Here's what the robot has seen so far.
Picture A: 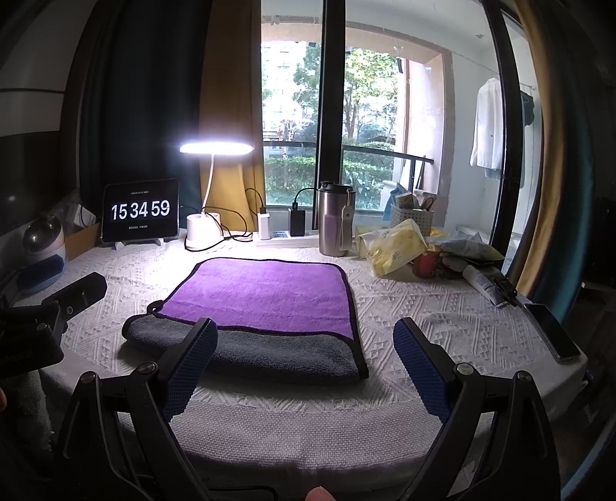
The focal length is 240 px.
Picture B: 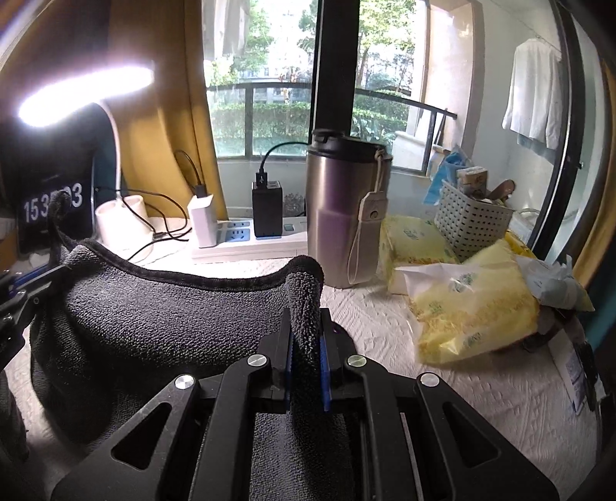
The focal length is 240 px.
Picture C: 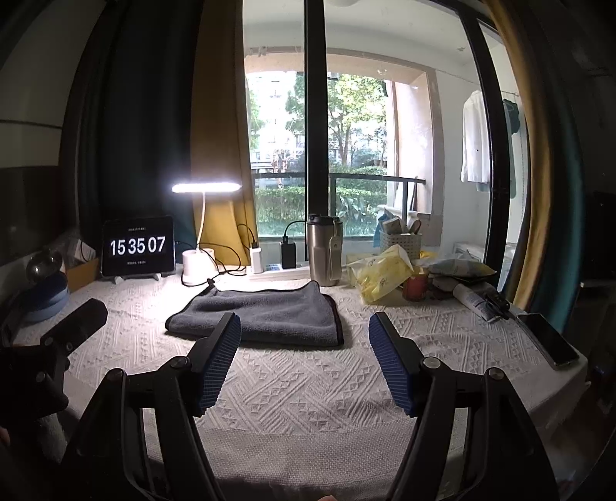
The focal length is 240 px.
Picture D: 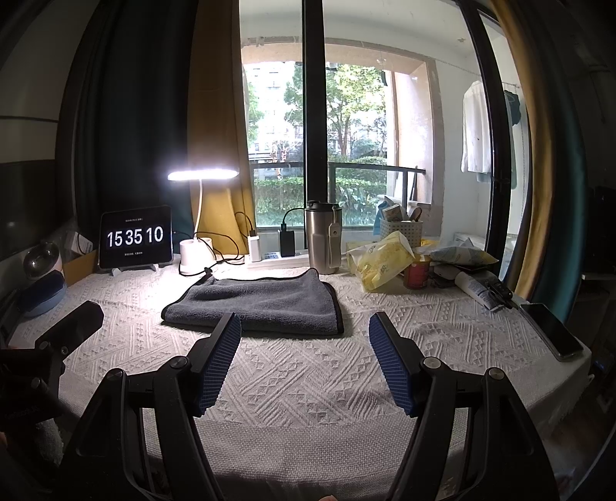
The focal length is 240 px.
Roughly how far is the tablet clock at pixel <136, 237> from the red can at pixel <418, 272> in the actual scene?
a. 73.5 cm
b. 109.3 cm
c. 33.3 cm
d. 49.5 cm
a

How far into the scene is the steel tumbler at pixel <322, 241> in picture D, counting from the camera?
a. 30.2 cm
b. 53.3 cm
b

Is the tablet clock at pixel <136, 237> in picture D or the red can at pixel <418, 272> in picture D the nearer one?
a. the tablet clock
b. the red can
b

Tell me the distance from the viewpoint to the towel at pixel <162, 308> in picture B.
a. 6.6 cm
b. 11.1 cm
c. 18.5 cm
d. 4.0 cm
b

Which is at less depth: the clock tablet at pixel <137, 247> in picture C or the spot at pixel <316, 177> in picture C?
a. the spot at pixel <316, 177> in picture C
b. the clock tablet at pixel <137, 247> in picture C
b

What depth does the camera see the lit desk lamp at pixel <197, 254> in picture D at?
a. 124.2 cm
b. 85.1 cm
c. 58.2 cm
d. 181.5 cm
c

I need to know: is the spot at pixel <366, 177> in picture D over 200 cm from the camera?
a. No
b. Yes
b

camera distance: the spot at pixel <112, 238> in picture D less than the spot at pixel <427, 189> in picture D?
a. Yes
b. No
a

